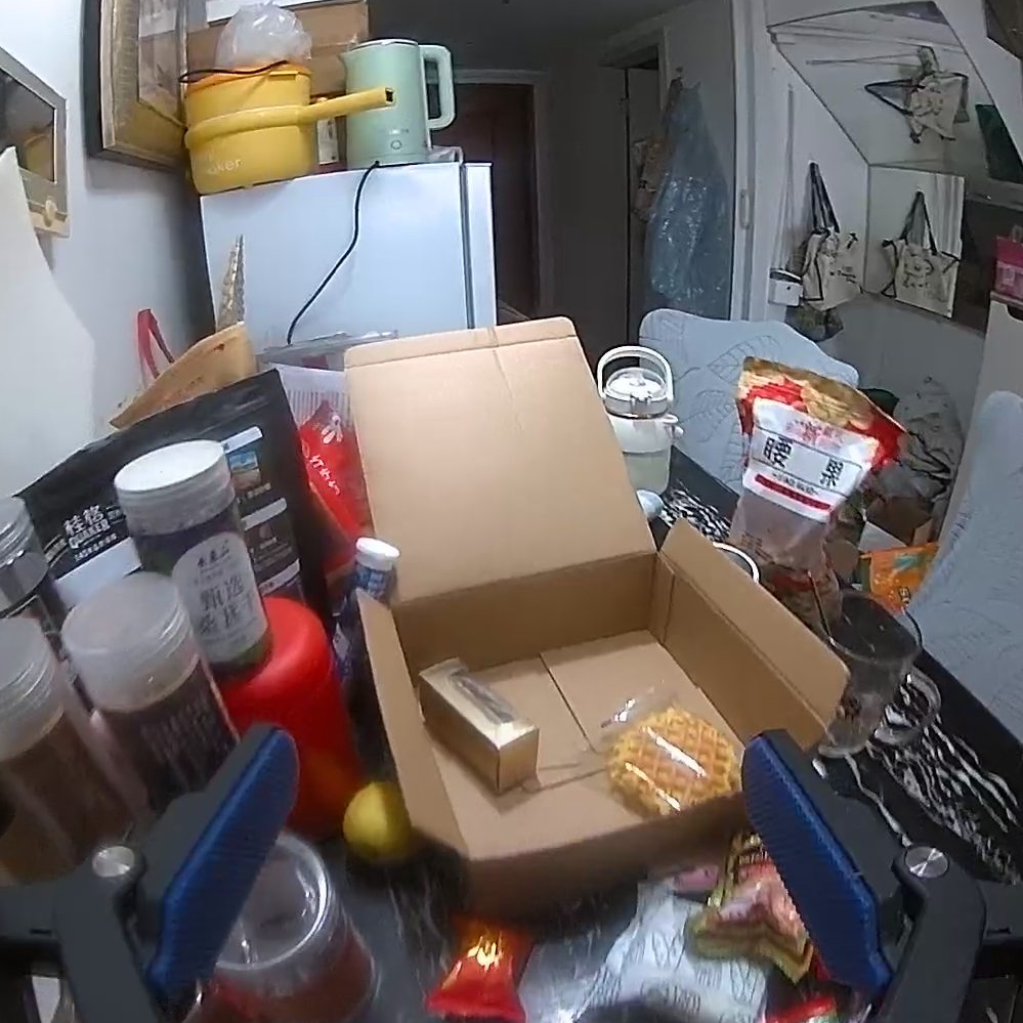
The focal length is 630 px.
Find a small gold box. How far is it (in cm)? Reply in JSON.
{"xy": [481, 721], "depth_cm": 42.5}
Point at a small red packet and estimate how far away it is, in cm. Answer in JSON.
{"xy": [481, 977], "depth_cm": 28.4}
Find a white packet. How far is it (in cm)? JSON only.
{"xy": [671, 967], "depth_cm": 27.2}
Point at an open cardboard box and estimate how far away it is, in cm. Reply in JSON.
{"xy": [763, 644], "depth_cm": 41.4}
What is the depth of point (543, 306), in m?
3.883
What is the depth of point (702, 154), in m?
1.887
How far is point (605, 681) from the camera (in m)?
0.519
